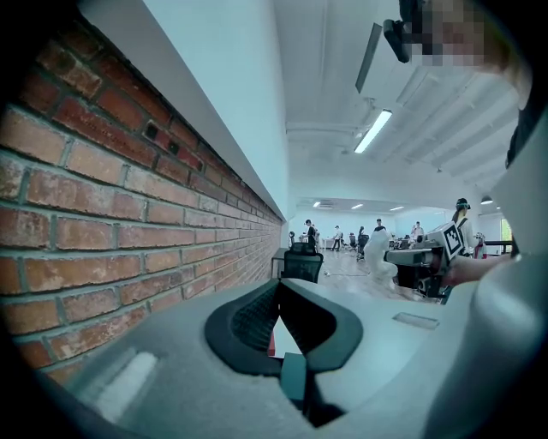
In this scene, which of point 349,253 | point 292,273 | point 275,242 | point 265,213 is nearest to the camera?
point 265,213

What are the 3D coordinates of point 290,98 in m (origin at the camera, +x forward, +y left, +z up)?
(1.583, -0.242, 1.873)

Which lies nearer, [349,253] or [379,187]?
[379,187]

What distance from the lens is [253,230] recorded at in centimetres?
102.1

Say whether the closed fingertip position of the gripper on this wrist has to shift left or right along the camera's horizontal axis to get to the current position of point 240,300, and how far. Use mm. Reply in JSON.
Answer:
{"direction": "left", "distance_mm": 29}

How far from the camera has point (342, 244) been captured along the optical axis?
499.7 cm

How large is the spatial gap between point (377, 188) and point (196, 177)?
419.4 cm

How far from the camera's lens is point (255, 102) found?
1.436 ft

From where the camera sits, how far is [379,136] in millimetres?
2249

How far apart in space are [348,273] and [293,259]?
2856mm

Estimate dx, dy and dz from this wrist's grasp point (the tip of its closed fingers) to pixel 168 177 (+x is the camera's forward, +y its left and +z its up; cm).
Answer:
(15.6, 28.0, 15.6)

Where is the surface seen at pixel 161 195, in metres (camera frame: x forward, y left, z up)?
(0.252, 0.275, 0.056)

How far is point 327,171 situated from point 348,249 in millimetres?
3517

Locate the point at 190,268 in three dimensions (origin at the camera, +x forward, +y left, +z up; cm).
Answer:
(35.6, 27.1, -16.2)

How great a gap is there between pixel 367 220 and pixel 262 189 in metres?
5.61

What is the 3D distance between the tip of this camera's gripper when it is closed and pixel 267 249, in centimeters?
154.5

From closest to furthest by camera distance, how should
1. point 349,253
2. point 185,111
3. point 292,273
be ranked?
1. point 185,111
2. point 292,273
3. point 349,253

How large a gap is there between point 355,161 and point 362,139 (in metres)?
1.40

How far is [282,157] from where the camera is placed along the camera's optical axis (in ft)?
5.32

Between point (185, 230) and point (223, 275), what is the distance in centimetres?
32.1

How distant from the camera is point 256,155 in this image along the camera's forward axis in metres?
0.53

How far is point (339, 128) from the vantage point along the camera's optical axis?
1.70m

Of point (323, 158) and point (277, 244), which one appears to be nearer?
point (277, 244)

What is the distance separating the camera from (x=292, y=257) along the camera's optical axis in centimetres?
166.9

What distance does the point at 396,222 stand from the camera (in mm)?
4576

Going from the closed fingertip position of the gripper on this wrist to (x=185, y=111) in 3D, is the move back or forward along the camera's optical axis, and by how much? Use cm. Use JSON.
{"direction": "forward", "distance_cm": 10.1}
